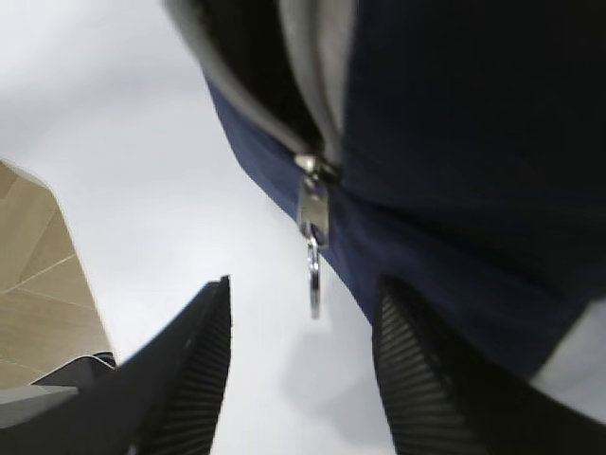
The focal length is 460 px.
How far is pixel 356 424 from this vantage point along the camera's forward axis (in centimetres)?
17.7

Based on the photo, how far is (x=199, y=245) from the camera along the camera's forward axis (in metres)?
0.21

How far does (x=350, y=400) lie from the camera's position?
181 mm

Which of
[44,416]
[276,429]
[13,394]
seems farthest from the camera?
[13,394]

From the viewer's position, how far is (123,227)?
21.9cm

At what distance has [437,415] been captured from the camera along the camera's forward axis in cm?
7.4

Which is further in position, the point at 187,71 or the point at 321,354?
the point at 187,71

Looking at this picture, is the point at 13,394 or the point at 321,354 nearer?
the point at 321,354

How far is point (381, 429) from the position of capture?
17.6cm

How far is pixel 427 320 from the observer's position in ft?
0.31

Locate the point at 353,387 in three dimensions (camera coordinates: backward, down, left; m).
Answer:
(-0.184, 0.070, -0.019)

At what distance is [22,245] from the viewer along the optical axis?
1.14 metres

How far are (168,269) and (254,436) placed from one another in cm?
7.8

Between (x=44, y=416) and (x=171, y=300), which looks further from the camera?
(x=171, y=300)

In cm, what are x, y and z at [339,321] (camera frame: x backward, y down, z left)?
(-19.6, 4.7, -1.4)

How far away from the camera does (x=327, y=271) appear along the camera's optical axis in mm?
205

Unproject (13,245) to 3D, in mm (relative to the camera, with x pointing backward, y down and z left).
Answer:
(-1140, 85, 709)

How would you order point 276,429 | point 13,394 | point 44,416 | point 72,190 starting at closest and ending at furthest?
point 44,416 < point 276,429 < point 72,190 < point 13,394

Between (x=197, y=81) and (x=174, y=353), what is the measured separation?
20.2cm

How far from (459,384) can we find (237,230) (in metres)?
0.15

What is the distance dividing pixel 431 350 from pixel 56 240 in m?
1.22

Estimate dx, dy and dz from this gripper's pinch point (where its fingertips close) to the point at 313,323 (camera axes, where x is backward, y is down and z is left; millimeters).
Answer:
(-75, 23, -5)

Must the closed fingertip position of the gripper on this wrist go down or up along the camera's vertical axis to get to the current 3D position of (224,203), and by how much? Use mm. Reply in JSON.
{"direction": "up", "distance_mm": 29}

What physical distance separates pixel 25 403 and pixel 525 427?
95.2 cm

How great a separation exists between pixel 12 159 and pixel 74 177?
0.04m

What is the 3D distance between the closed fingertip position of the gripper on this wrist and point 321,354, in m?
0.08

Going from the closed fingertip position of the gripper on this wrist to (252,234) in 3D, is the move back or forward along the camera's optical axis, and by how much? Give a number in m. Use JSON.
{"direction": "forward", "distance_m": 0.091}
